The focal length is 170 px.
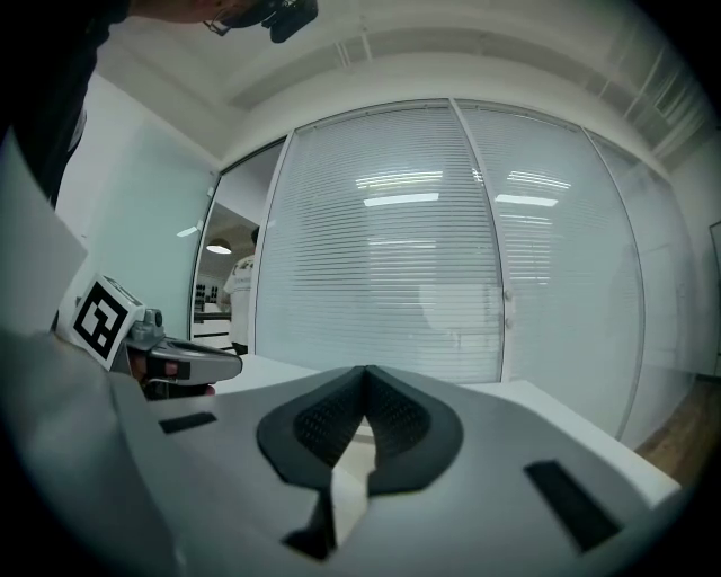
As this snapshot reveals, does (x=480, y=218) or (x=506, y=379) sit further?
(x=480, y=218)

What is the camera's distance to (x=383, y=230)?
2.183ft

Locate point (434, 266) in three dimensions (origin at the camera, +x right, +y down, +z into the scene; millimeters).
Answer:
(255, -67, 590)

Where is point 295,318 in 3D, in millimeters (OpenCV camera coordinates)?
(-303, 149, 714)

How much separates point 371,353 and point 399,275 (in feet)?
1.015

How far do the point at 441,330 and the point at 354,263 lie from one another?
416 millimetres

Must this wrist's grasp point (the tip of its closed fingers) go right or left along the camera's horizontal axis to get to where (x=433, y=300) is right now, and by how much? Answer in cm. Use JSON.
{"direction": "right", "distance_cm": 25.1}

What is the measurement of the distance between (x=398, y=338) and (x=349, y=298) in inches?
9.49

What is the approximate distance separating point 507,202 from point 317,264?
85.2 centimetres

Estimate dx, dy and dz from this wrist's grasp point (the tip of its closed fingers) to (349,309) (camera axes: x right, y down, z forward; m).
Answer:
(-0.049, 0.043, 0.552)

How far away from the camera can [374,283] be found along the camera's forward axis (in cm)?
64.5

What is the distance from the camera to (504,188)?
538 mm

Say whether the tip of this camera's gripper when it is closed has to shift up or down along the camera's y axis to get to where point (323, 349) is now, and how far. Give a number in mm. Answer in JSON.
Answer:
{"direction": "down", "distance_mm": 213}

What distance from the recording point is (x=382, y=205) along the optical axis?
68.3 cm

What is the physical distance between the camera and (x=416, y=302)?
1.939 feet

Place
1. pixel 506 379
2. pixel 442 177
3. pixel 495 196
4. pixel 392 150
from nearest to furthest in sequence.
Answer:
pixel 506 379
pixel 495 196
pixel 442 177
pixel 392 150

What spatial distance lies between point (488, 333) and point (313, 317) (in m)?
0.673

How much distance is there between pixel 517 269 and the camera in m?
0.491

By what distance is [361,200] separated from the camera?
71.7 cm

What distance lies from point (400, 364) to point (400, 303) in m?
0.223

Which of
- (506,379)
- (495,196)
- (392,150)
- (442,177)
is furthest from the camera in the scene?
(392,150)

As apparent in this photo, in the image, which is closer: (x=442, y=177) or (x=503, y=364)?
(x=503, y=364)

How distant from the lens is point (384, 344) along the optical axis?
60.1 centimetres

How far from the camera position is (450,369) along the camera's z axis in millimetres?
523

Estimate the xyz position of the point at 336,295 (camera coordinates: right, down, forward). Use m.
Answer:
(-0.114, 0.045, 0.682)

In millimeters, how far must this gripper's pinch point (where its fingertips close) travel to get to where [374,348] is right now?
537

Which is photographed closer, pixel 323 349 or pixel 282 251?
pixel 323 349
